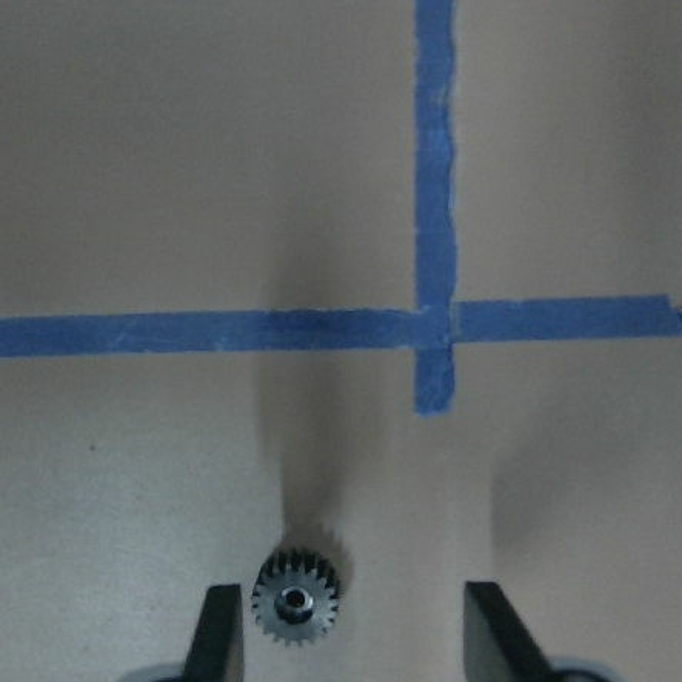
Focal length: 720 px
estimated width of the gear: 2.1 centimeters
